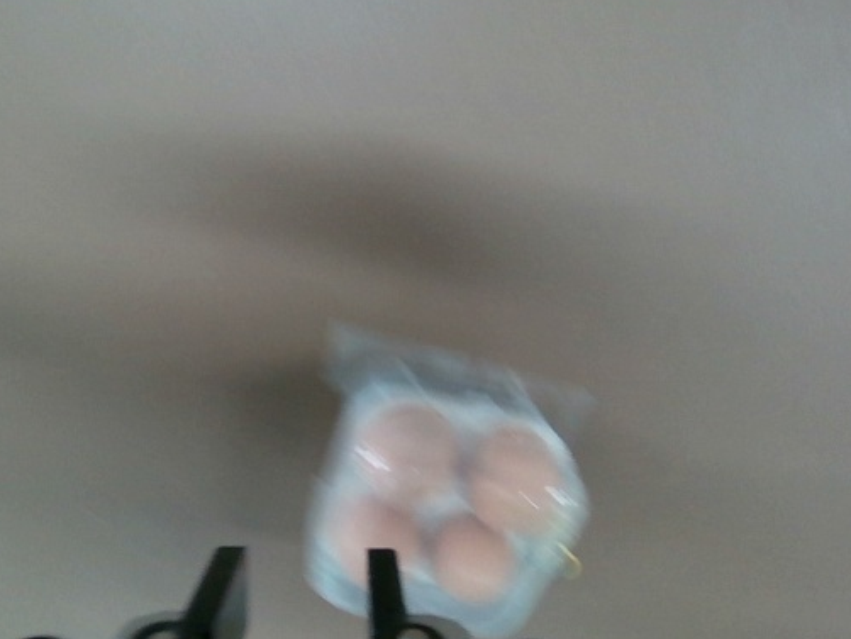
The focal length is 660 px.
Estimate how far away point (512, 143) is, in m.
0.269
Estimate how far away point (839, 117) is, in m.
0.272
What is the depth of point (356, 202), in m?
0.276
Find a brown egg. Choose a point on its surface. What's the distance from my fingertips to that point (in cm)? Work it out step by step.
Where the fingertips would meet: pixel (304, 586), depth ≈ 16.4 cm
Brown egg: pixel (473, 560), depth ≈ 29.1 cm
Forward = object depth − fingertip depth = 29.1 − 16.4 = 12.7 cm
Right of the fingertips ≈ 6.7 cm
Down from the fingertips ≈ 3.6 cm
Total distance = √(forward² + right² + down²) = √(12.7² + 6.7² + 3.6²) = 14.8 cm
